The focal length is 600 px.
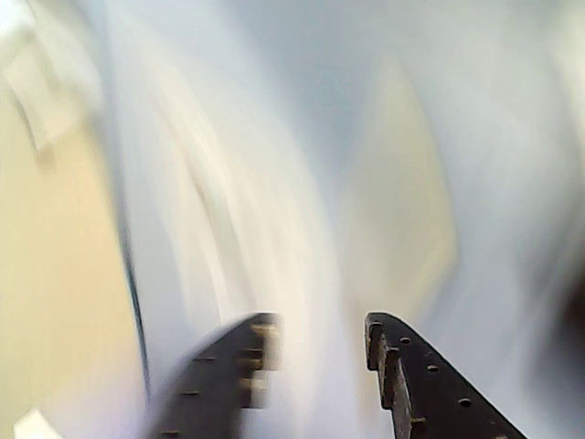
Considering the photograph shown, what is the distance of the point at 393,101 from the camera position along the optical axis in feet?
0.92

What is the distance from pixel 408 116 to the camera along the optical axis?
0.28m
